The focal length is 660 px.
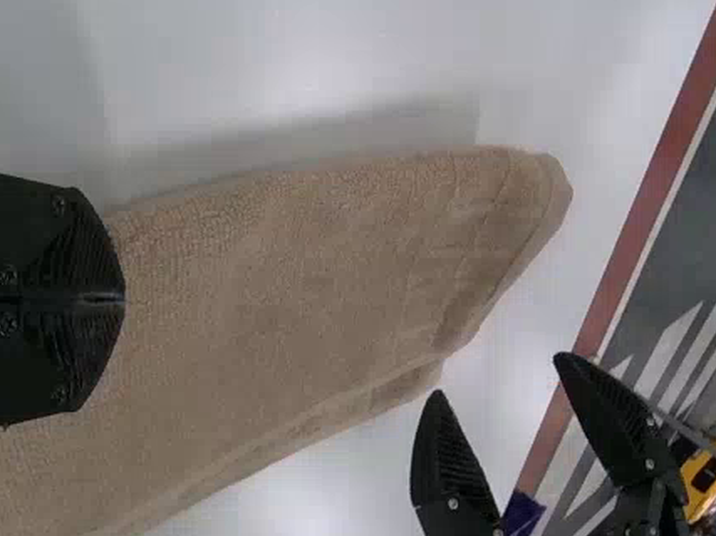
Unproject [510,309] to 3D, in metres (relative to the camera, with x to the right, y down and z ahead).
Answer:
(0.113, 0.031, 0.492)

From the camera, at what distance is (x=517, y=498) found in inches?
89.53

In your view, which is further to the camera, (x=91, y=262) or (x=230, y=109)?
(x=230, y=109)

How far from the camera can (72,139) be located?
0.206m

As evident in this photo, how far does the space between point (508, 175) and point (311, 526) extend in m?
0.296

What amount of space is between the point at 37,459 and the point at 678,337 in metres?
5.201

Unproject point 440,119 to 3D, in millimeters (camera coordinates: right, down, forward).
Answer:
(40, -72, 323)

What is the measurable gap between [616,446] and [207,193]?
252 millimetres

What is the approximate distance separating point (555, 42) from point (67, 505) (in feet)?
1.059

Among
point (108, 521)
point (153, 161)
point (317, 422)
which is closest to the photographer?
point (153, 161)

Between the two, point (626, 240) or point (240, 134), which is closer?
point (240, 134)

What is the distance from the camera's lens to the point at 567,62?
36.9 centimetres

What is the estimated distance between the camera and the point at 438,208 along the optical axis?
0.316 metres

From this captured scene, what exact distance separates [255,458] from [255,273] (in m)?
0.138

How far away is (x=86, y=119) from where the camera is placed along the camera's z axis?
206mm

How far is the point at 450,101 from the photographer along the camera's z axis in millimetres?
320

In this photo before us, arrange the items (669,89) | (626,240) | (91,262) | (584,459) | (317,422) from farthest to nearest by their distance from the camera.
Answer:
(584,459), (626,240), (669,89), (317,422), (91,262)

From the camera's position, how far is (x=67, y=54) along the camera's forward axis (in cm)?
19.2

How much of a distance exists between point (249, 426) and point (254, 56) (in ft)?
0.581

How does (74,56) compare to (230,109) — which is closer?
(74,56)

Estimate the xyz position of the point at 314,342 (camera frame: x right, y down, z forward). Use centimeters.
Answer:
(-2.2, 3.7, 32.3)

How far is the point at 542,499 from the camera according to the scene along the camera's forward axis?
186.27 inches

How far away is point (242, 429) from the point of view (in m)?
0.320
